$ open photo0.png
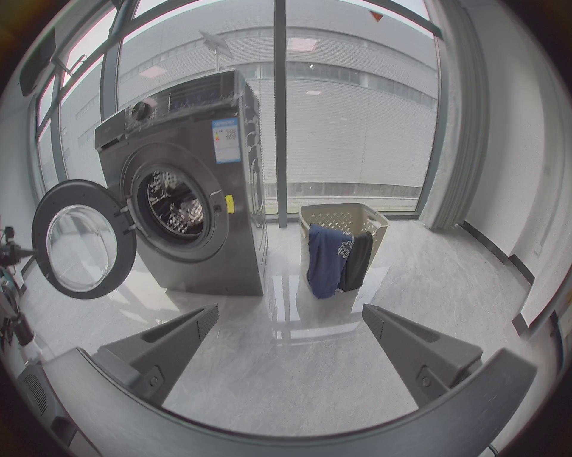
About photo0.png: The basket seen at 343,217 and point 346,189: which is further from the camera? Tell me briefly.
Point 346,189, by depth.

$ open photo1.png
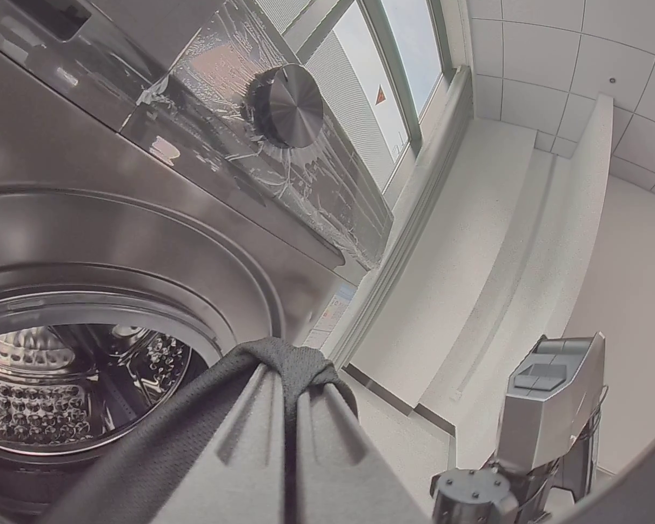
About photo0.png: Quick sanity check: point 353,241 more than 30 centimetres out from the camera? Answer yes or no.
Yes.

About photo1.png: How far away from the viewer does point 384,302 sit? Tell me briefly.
About 250.5 centimetres from the camera.

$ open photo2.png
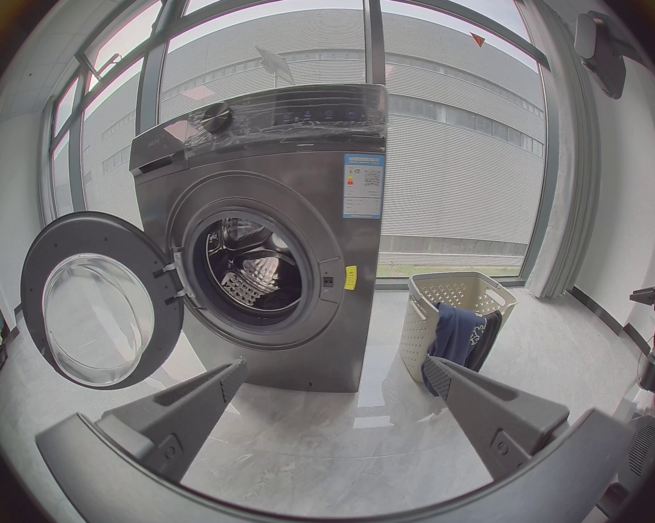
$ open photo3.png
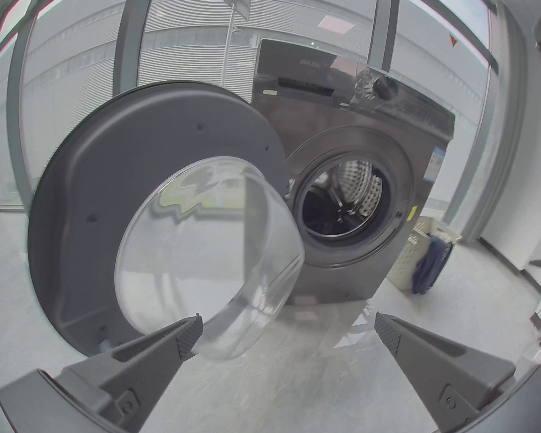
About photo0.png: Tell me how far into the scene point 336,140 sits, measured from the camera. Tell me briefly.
Maybe 104.4 centimetres.

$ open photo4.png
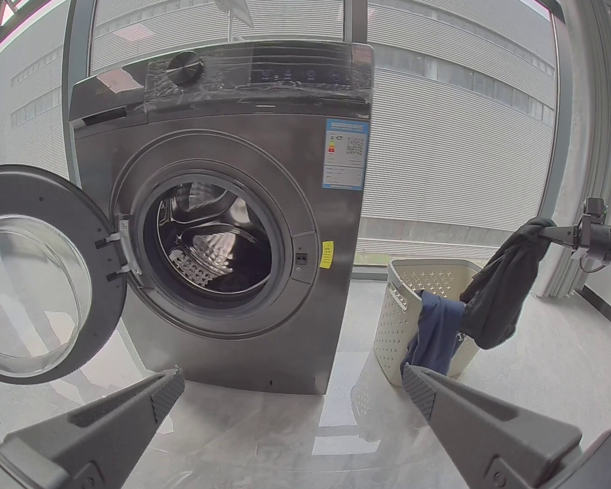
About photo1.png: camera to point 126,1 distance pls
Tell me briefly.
About 7.1 centimetres from the camera.

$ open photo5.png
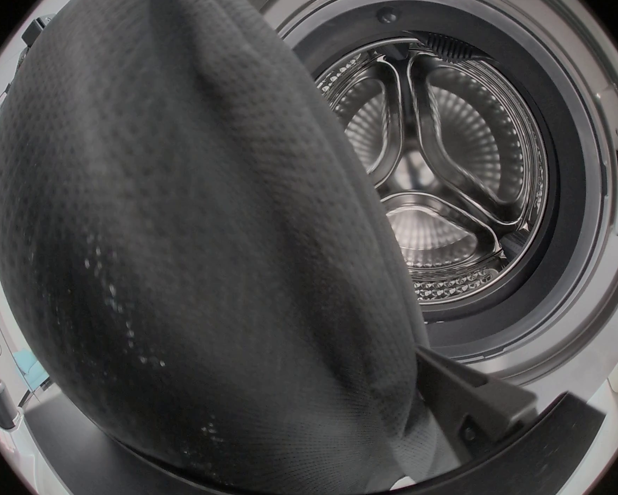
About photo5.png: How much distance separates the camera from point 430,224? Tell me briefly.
Roughly 35.5 centimetres from the viewpoint.

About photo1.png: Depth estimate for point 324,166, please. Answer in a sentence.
It's about 24.0 centimetres away.

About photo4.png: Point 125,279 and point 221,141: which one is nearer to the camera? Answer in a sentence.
Point 221,141 is in front.

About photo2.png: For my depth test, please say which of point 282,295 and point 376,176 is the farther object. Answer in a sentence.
The farther one is point 282,295.

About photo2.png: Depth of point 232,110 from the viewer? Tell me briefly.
About 25.7 centimetres.

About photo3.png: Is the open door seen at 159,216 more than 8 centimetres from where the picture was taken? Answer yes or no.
Yes.

